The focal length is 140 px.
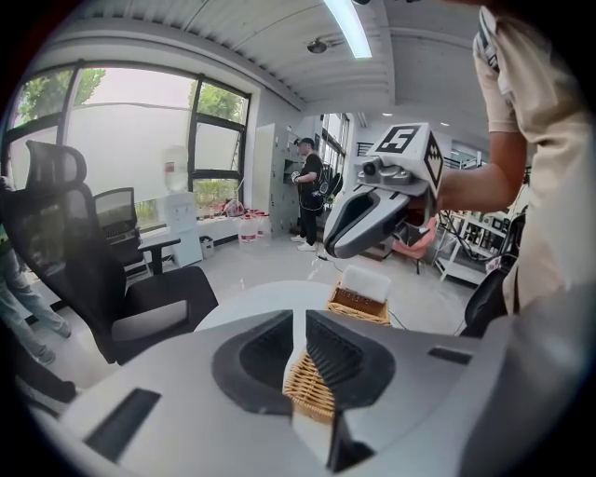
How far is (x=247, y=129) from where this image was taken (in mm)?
2130

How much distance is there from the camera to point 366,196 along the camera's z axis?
0.171 metres

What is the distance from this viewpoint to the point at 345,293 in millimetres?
307

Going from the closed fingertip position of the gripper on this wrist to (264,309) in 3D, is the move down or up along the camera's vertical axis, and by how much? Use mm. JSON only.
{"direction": "down", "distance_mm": 135}

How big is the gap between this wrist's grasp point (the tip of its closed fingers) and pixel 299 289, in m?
0.350

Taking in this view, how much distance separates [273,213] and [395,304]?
91.25 inches

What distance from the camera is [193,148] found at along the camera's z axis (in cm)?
155.1

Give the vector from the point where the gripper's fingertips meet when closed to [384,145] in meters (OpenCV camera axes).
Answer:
(0.103, -0.180, 0.039)

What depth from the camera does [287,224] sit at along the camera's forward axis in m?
2.926

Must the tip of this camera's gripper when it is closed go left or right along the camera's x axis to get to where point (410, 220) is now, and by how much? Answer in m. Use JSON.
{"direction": "right", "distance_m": 0.132}

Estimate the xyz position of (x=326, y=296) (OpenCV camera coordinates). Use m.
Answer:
(0.083, 0.181, 0.425)

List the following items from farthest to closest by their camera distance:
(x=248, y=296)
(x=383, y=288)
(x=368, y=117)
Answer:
(x=368, y=117) > (x=248, y=296) > (x=383, y=288)

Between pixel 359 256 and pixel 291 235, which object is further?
pixel 291 235

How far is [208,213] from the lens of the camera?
2.037 metres

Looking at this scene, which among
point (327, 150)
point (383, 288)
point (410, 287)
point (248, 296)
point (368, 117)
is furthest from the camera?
point (368, 117)

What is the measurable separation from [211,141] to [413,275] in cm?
399.4

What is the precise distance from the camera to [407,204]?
131mm

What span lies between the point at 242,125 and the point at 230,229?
6.482 ft

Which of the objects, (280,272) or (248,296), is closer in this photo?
(248,296)

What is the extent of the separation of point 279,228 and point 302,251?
732mm

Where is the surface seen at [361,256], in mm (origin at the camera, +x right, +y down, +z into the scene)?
(1091, 293, 2363)

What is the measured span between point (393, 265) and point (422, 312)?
1.061 metres

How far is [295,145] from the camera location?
2.366 meters

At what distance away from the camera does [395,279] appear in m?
1.789

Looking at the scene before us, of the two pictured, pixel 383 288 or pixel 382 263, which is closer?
pixel 383 288

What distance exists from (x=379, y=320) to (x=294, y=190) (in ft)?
9.300

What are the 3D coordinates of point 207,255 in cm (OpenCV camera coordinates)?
(-130.4, 21.7, 173.4)
